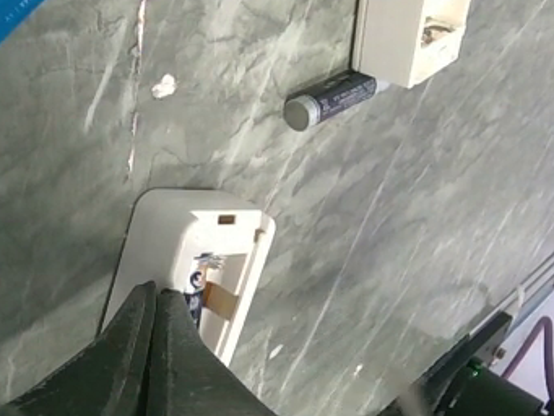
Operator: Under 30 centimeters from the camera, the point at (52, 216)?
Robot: Yep.
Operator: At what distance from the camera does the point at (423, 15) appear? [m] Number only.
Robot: 0.180
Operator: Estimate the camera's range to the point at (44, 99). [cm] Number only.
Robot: 12.0
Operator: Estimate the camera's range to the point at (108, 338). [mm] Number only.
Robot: 104
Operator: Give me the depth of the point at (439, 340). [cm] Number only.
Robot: 46.6
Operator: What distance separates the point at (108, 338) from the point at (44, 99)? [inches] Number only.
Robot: 1.9
